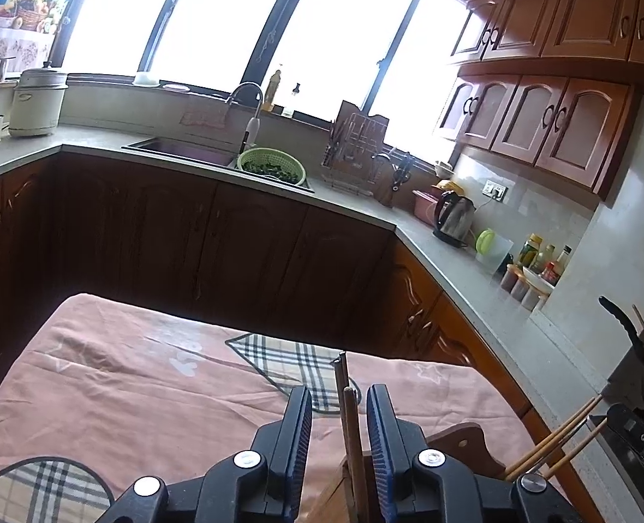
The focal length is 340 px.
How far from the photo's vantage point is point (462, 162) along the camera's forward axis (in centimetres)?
196.2

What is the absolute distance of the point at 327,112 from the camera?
2225 mm

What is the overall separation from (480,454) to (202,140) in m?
1.973

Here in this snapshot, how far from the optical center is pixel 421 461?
6.8 centimetres

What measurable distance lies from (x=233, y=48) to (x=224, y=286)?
5.434 feet

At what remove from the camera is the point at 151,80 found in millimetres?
1622

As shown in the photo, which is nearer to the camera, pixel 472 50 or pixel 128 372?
pixel 128 372

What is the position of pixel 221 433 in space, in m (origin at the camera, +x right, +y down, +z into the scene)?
(-0.113, 0.185, 0.325)

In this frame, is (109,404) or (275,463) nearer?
(275,463)

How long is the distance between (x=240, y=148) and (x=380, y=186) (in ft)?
2.737

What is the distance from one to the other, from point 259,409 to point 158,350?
158 millimetres

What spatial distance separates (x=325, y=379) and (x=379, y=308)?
40.52 inches

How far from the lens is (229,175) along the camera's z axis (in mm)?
1251

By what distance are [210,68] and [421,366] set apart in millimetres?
2249

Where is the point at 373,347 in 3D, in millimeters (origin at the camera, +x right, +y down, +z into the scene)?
(221, 372, 1418)

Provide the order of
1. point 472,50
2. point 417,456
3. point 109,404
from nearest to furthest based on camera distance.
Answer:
point 417,456 < point 109,404 < point 472,50

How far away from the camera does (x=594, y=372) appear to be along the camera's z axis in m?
0.702

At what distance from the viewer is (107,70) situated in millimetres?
1711

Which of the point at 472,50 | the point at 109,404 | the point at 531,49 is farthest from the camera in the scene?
the point at 472,50

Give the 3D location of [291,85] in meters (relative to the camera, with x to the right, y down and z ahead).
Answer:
(-0.220, -1.225, 2.099)

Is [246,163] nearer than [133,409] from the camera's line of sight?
No

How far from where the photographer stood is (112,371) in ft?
1.108

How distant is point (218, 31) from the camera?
184.6 cm
